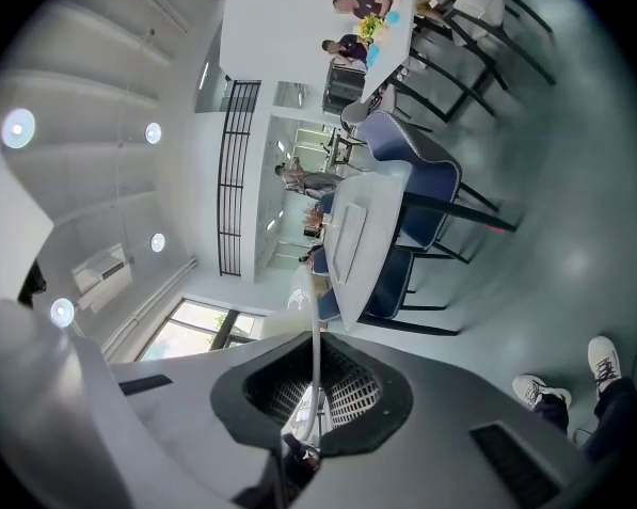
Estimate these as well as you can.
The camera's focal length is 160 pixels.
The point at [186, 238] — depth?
Roughly 4.61 meters.

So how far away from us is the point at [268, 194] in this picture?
Roughly 5.04 meters.

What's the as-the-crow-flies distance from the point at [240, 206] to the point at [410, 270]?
Roughly 4.89 meters.

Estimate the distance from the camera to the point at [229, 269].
Roughly 5.41 meters.

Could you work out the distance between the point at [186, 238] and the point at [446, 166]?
Roughly 6.51 meters.

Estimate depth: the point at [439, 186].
Roughly 0.61 meters.

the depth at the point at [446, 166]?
Roughly 0.54 meters.

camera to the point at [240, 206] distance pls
Roughly 4.47 meters.

